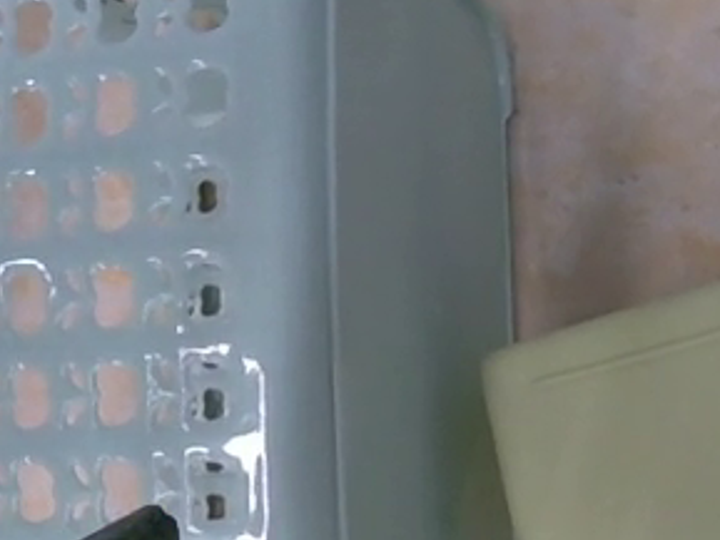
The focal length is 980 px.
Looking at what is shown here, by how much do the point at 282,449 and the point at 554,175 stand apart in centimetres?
18.2

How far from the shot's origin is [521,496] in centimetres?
25.8

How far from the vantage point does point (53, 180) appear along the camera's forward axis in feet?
0.785

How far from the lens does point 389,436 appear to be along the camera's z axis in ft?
0.778

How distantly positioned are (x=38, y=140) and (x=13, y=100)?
0.041 ft

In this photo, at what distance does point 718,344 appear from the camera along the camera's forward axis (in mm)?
233

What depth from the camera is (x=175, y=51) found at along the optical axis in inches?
9.18

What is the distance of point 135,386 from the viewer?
22.5cm

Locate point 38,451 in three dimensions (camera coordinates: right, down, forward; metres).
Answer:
(-0.073, 0.042, 0.233)

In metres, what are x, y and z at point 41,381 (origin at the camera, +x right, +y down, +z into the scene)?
(-0.072, 0.026, 0.234)

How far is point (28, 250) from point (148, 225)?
0.032 metres

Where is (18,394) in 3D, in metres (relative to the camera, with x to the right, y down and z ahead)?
(-0.078, 0.029, 0.236)

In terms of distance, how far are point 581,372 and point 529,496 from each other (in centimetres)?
3.7

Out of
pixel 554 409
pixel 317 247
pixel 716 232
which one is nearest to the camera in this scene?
pixel 317 247

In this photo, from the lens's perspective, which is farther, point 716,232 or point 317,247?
point 716,232

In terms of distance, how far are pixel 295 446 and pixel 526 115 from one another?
7.62 inches

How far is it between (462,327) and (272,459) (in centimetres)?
9.5

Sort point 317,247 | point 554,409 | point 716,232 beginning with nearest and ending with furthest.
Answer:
1. point 317,247
2. point 554,409
3. point 716,232

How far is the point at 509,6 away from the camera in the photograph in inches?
14.66

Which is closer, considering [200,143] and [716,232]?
[200,143]

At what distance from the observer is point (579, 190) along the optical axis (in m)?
0.347

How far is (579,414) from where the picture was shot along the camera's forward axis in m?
0.252
